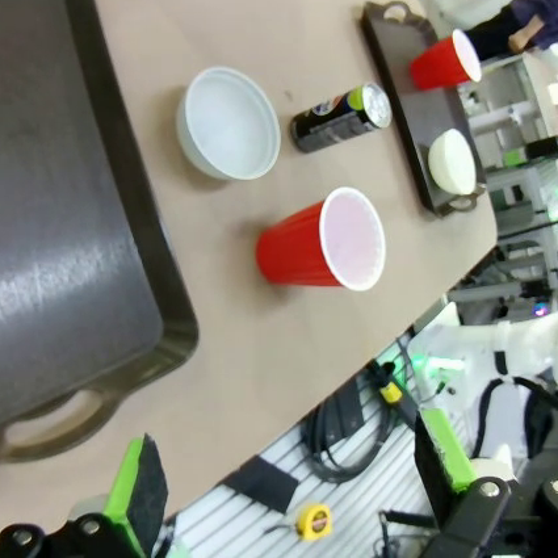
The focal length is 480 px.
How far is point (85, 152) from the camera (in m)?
0.379
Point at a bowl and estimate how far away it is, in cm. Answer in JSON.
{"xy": [227, 121], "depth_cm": 47.3}
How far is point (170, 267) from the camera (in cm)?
39.6
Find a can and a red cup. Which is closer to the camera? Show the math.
Can: at (359, 112), depth ≈ 48.0 cm
Red cup: at (448, 64), depth ≈ 74.9 cm
Depths: 48.0 < 74.9
Closer: can
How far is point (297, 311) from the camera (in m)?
0.525
